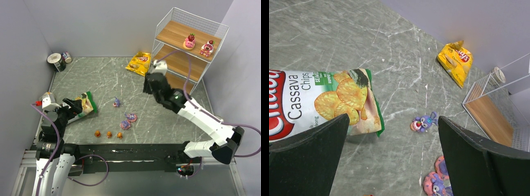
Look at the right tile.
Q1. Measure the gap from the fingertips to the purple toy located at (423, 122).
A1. Right now, the purple toy located at (423, 122) is 30.2 centimetres from the gripper tips.

